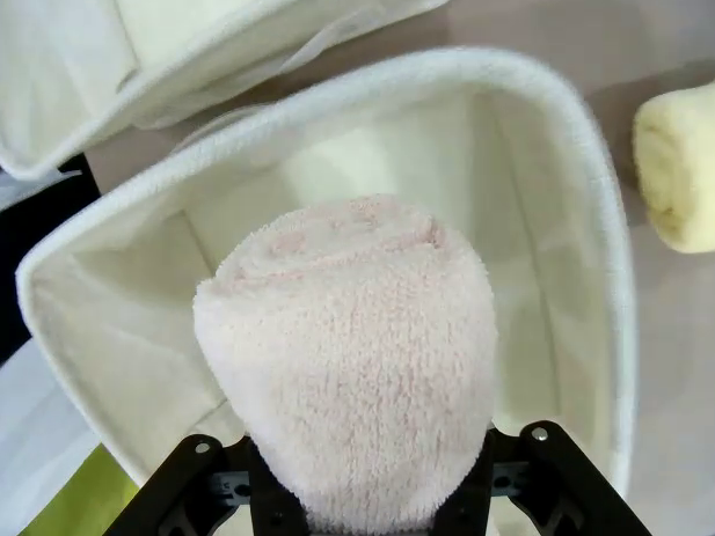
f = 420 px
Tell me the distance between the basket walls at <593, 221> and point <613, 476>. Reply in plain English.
From the basket walls at <593, 221> to point <613, 476> it is 9.8 cm.
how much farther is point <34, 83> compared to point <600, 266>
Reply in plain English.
The depth gap between point <600, 266> and the farther point <34, 83> is 6.4 cm.
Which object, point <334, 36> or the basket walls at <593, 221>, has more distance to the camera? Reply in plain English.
Between point <334, 36> and the basket walls at <593, 221>, the object deeper in the scene is point <334, 36>.
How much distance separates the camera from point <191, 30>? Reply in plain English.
The distance from the camera to point <191, 30> is 21.1 cm.
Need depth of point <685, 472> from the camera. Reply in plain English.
Point <685, 472> sits 27.8 cm from the camera.
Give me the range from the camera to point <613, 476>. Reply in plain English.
Point <613, 476> lies at roughly 11.9 cm from the camera.
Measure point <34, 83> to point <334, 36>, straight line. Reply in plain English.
The estimated distance from point <334, 36> to point <34, 83> is 16.2 cm.
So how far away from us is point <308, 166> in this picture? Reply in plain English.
Relative to the camera, point <308, 166> sits at a depth of 23.1 cm.
